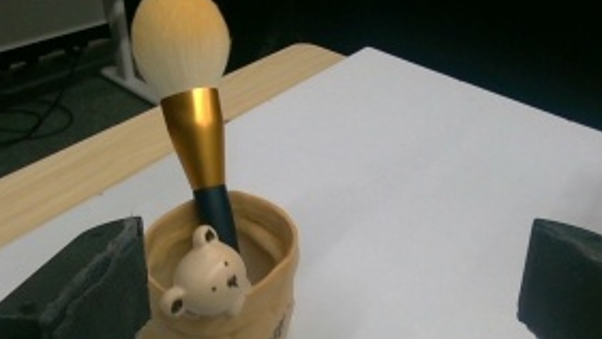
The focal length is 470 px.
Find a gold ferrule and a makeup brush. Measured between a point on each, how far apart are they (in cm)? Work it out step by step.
Gold ferrule: pixel (191, 108), depth ≈ 21.6 cm
Makeup brush: pixel (181, 37), depth ≈ 20.7 cm
Gap across the image ≈ 3.0 cm
Depth gap = 21.6 - 20.7 = 0.9 cm
Total distance = sqrt(gap across the image^2 + depth gap^2) = sqrt(3.0^2 + 0.9^2) = 3.1 cm
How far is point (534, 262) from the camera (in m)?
0.091
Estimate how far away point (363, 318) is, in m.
0.284
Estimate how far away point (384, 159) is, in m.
0.410
